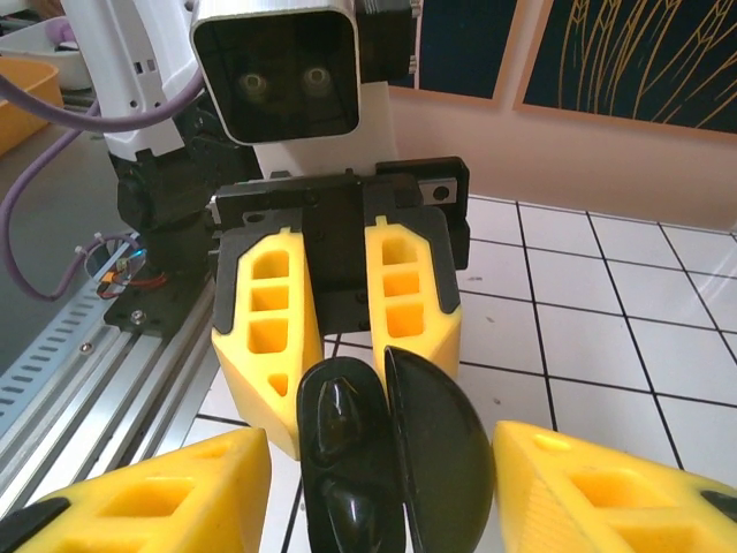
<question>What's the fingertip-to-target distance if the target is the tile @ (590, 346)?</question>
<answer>43.0 centimetres</answer>
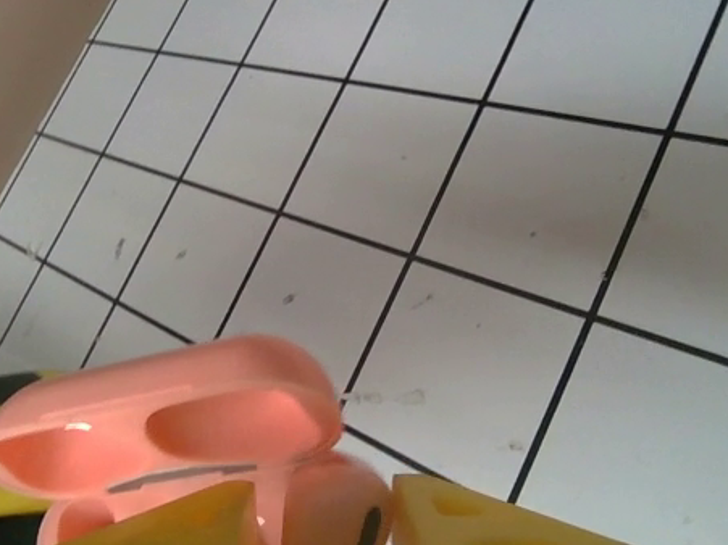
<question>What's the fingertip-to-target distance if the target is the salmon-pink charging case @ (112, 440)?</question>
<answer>3.4 centimetres</answer>
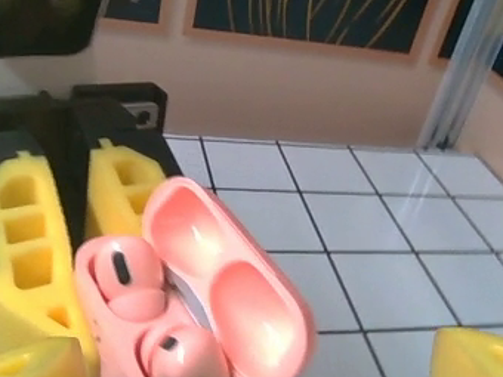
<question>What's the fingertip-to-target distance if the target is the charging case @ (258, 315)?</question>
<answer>3.0 centimetres</answer>
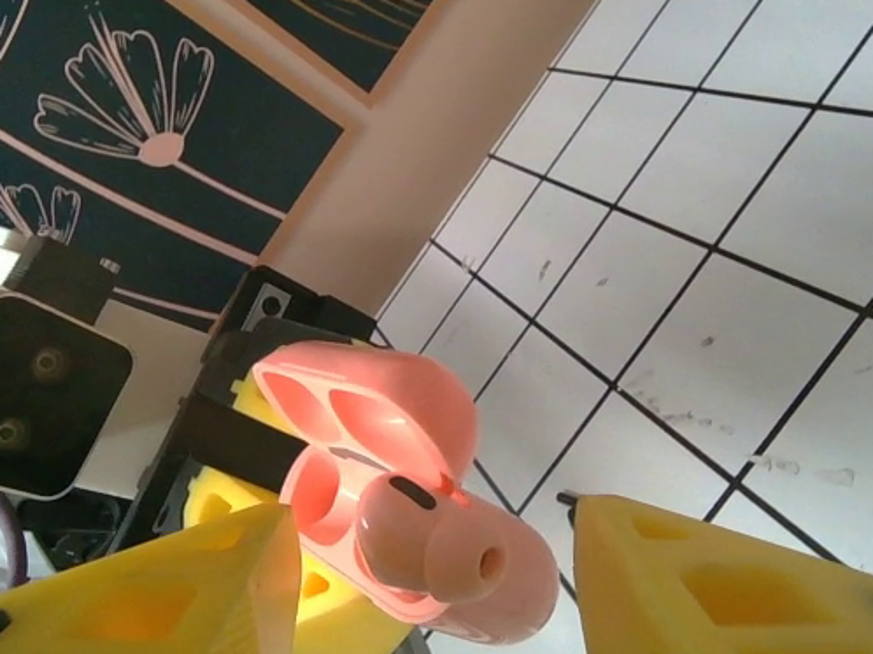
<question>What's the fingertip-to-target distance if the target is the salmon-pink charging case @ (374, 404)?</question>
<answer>2.4 centimetres</answer>
